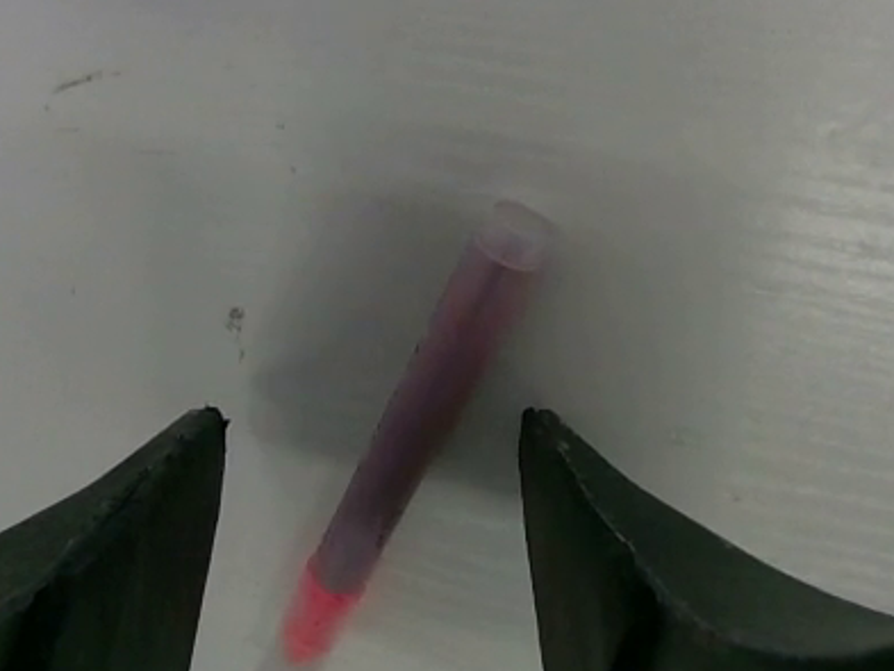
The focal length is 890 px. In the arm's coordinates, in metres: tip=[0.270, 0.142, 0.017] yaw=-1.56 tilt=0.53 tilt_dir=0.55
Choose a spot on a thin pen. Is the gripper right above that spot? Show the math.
Thin pen: pixel (417, 426)
Where the gripper would land: (394, 407)
Offset right in the picture ≈ 0.004 m
Offset up in the picture ≈ -0.003 m
Picture right, in the arm's axes = (cos(yaw), sin(yaw)) = (cos(-1.56), sin(-1.56)) = (0.011, -1.000)
Picture up, in the arm's axes = (-sin(yaw), cos(yaw)) = (1.000, 0.011)
Move = offset right * picture right + offset up * picture up = 0.004 * (0.011, -1.000) + (-0.003) * (1.000, 0.011) = (-0.003, -0.004) m
New position = tip + move = (0.270, 0.142) + (-0.003, -0.004) = (0.267, 0.138) m
Length of the move = sqrt((-0.003)^2 + (-0.004)^2) = 0.005 m
Lined up (within 0.02 m)? 0.005 < 0.02, so yes
